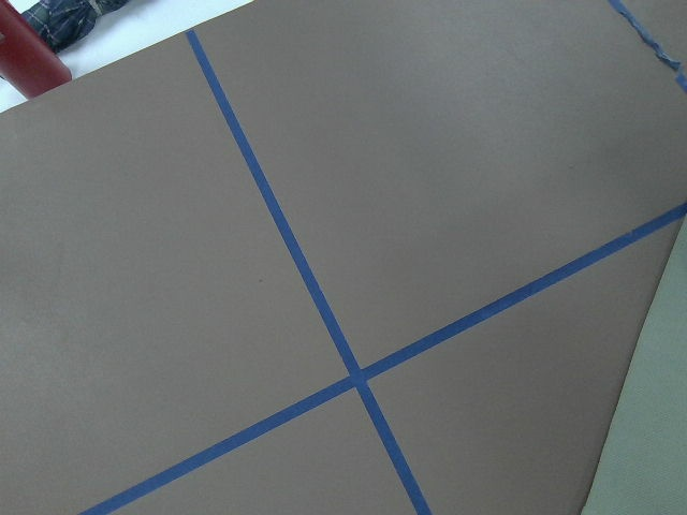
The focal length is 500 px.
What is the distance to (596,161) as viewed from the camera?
1.492 feet

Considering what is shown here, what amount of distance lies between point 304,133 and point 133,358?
25.7 cm

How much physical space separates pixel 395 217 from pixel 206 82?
0.789 feet

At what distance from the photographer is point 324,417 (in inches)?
15.88

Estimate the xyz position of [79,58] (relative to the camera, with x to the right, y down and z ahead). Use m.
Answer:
(-0.340, -0.260, 0.640)

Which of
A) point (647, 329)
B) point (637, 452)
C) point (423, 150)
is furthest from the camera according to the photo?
point (423, 150)

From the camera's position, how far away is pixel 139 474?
0.399m

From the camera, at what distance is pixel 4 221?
47.3 cm

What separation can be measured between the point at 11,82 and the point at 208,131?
283 millimetres

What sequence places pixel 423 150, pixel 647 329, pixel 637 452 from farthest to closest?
pixel 423 150
pixel 647 329
pixel 637 452

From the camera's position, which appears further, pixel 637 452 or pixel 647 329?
pixel 647 329

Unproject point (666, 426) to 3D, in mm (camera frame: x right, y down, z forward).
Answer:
(250, 129, 385)

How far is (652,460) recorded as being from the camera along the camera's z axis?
37.9 cm

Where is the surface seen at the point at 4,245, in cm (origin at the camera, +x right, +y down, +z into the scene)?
(-31.8, -1.4, 46.6)

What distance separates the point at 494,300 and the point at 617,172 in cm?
16.8

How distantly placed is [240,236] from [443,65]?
0.261 metres

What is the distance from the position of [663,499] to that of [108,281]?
1.589ft

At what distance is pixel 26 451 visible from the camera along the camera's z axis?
409mm

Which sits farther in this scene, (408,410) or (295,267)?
(295,267)

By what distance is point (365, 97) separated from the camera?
0.490 meters

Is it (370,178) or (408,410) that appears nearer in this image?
(408,410)

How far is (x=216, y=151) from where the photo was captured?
482mm

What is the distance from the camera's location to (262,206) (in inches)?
18.17
